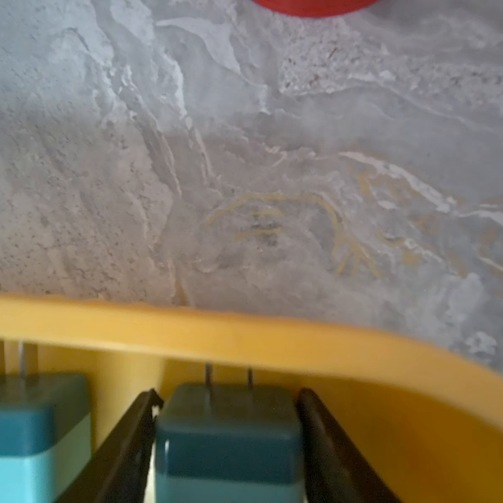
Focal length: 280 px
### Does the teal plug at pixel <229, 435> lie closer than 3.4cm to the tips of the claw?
Yes

